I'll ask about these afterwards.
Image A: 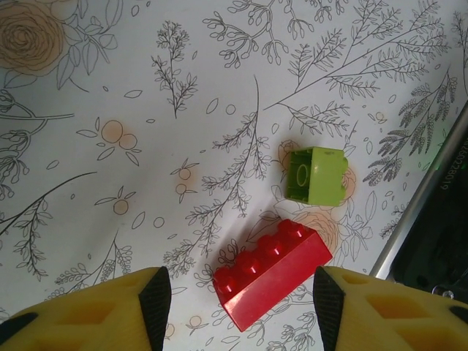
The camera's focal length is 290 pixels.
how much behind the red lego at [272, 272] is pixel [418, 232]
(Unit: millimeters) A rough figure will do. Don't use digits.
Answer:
Fifty-three millimetres.
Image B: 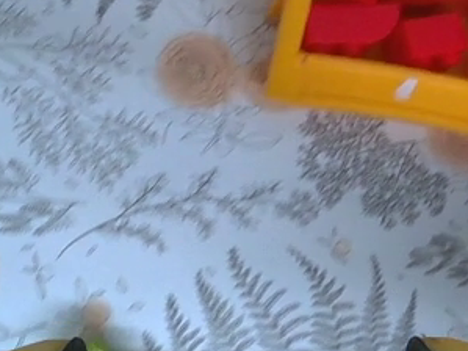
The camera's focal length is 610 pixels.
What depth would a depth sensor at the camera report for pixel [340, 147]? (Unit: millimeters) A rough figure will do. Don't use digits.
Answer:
Three hundred seventeen millimetres.
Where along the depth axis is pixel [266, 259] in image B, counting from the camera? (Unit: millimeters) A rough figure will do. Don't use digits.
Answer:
Three hundred six millimetres.
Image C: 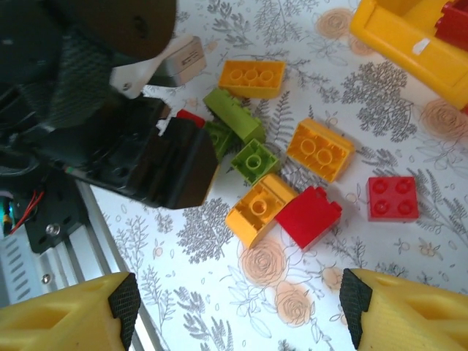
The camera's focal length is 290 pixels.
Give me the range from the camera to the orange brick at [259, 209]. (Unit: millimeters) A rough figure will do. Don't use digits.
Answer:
Two hundred thirty-six millimetres.
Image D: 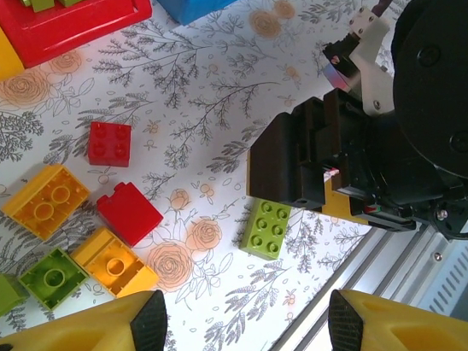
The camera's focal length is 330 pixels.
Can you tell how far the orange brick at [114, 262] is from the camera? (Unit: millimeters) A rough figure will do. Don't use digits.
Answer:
Two hundred forty-eight millimetres.
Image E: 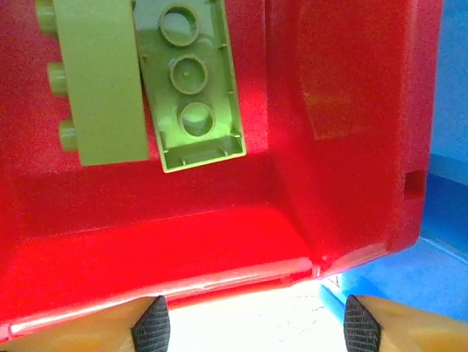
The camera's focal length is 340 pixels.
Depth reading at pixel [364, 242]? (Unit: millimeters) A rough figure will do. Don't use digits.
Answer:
Ninety-two millimetres.
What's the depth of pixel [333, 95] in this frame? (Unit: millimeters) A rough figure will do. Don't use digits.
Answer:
Ninety-seven millimetres.
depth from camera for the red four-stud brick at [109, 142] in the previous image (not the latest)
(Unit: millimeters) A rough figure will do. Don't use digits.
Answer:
Two hundred seventy-two millimetres.
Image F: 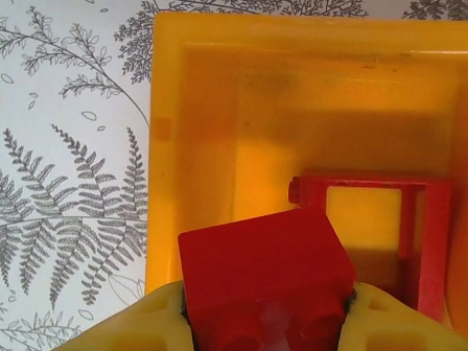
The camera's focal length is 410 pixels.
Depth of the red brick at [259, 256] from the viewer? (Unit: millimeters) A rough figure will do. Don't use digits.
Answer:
Eighty-two millimetres.
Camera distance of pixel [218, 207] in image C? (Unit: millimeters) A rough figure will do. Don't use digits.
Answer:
Two hundred sixty-eight millimetres.
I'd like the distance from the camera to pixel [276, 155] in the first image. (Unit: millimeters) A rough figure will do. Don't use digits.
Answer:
One hundred eighty-one millimetres.
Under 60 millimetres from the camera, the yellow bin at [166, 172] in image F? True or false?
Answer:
False.
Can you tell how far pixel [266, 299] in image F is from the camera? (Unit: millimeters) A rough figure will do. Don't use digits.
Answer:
Seventy-six millimetres.
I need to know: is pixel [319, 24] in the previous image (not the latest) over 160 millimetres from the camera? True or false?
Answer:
False.
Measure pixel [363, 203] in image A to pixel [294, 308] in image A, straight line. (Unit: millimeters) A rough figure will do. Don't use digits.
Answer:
Eighty-four millimetres.
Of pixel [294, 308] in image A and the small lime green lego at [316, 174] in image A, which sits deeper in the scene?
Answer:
Pixel [294, 308] in image A.
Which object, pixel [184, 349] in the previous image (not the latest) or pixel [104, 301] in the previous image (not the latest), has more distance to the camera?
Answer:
Pixel [184, 349] in the previous image (not the latest).
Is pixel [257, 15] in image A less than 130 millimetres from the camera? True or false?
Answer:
False.
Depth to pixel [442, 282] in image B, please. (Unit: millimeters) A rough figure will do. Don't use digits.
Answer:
Three hundred sixteen millimetres.
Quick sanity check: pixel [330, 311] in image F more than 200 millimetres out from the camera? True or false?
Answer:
False.
